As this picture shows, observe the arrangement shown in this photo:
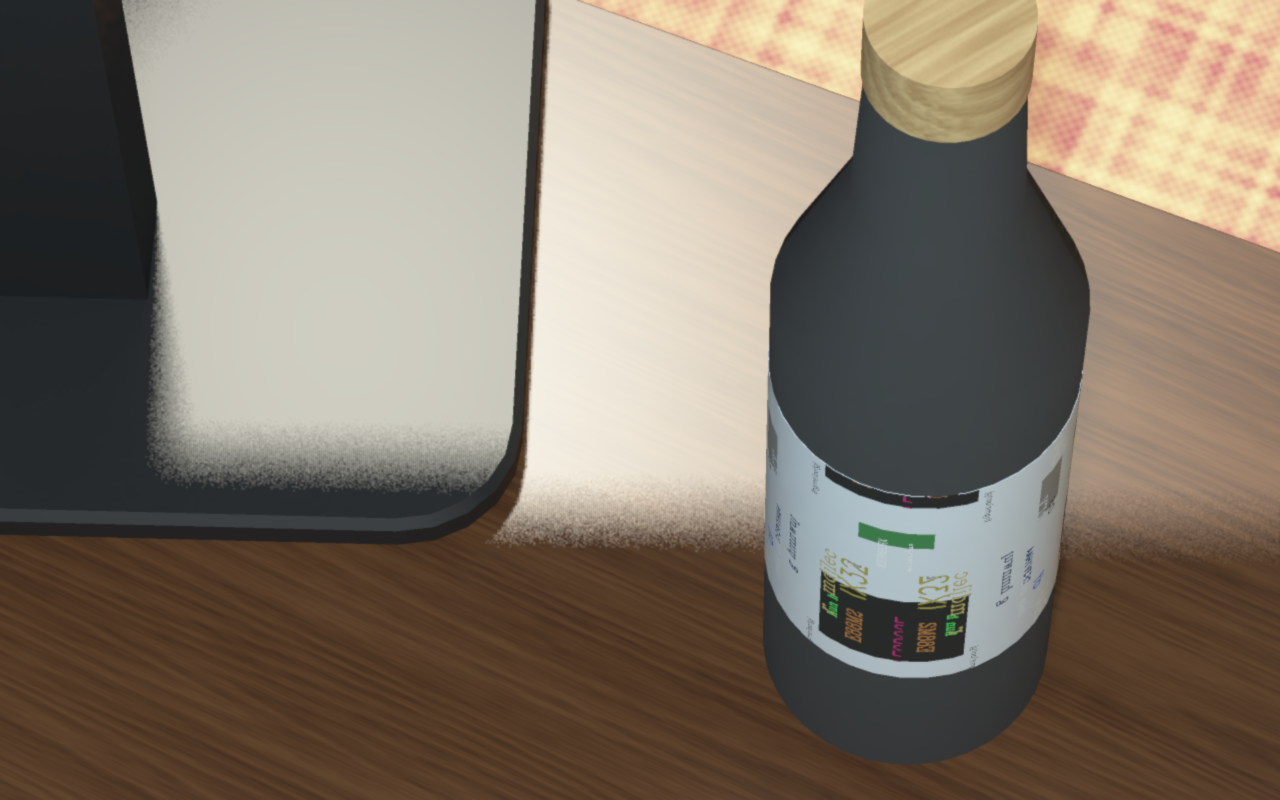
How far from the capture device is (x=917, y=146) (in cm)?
87.4

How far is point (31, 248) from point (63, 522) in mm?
59

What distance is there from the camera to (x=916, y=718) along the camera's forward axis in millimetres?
1029

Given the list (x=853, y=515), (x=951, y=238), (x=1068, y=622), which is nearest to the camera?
(x=951, y=238)

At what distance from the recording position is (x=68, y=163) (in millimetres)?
1048

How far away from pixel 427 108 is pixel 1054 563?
0.195m

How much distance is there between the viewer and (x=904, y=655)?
100.5 cm

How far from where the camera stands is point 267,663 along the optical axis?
1062 mm

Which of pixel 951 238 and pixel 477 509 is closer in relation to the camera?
pixel 951 238

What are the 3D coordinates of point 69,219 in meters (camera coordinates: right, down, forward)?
(-0.121, -0.038, 1.067)

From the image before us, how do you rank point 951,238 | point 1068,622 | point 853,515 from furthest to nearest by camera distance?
point 1068,622 > point 853,515 > point 951,238

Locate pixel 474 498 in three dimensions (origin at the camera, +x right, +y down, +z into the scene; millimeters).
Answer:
(-35, 21, 1070)

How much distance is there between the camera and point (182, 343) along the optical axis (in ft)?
3.573

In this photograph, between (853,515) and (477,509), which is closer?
(853,515)

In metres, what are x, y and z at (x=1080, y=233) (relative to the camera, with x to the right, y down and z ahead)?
(0.097, -0.037, 1.113)

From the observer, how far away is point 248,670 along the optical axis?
106.1cm

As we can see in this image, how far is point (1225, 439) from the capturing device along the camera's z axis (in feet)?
3.563

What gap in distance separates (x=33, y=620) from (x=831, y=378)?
220 mm

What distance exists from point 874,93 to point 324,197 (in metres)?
0.261

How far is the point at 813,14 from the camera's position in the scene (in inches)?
44.97

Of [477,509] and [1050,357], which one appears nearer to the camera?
[1050,357]

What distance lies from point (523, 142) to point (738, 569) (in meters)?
0.112

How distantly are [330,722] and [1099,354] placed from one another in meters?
0.187
